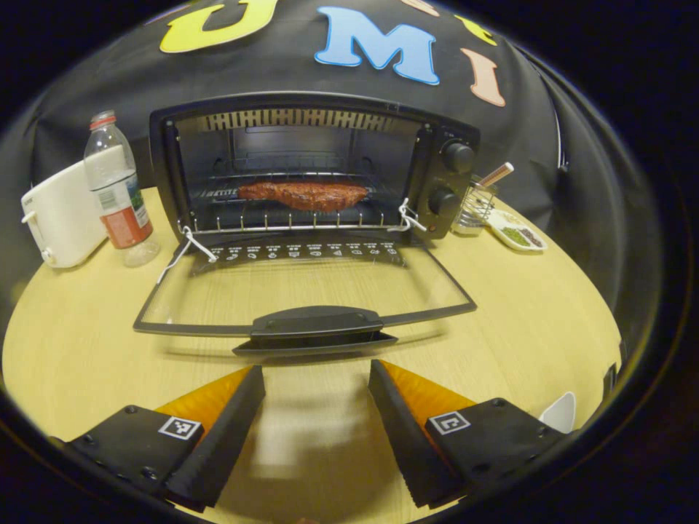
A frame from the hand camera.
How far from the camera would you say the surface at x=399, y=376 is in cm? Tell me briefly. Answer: It's about 12.1 centimeters away.
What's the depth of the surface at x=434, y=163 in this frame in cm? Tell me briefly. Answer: Depth: 22.9 centimeters.
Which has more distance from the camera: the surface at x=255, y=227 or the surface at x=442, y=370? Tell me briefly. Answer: The surface at x=255, y=227 is more distant.
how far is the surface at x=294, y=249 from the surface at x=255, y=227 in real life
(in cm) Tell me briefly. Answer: Roughly 5.5 centimeters in a straight line.
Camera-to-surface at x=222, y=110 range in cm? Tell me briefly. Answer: Roughly 14.1 centimeters.
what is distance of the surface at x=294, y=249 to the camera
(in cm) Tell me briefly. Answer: The surface at x=294, y=249 sits about 26.6 centimeters away.
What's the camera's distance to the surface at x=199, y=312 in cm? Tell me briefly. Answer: It's 18.6 centimeters away.
